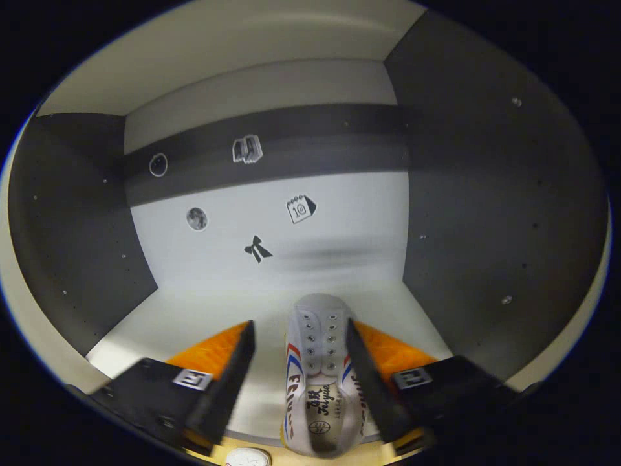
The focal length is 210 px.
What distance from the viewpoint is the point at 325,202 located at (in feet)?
0.996

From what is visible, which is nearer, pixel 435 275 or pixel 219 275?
pixel 435 275

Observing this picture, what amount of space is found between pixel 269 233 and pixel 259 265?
2.72 inches

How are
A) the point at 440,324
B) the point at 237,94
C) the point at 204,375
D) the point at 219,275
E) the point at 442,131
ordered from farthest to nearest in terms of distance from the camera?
the point at 219,275 > the point at 237,94 > the point at 440,324 > the point at 442,131 > the point at 204,375

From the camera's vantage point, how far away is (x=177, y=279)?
1.140ft

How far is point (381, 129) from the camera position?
261 millimetres

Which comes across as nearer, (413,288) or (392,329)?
(392,329)

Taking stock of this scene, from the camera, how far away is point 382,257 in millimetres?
336

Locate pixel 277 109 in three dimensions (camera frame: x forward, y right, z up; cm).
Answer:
(25.1, -4.6, 20.7)

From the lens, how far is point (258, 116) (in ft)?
0.836

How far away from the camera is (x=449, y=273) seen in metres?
0.190

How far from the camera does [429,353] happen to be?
0.181 m

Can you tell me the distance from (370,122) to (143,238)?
469 millimetres

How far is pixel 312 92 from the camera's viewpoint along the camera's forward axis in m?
0.241

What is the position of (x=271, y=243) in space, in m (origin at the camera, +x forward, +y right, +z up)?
(0.325, -0.062, -0.018)

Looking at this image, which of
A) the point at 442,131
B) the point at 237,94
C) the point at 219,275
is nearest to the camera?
the point at 442,131

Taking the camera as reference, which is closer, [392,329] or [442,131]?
[442,131]

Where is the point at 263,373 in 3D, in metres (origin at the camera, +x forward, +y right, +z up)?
(0.181, -0.051, -0.181)

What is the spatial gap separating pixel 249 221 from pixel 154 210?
19.0 centimetres

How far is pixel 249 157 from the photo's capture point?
0.278m

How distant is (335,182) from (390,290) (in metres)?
0.231

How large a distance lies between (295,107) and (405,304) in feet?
1.248

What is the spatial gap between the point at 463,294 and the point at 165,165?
1.518 feet
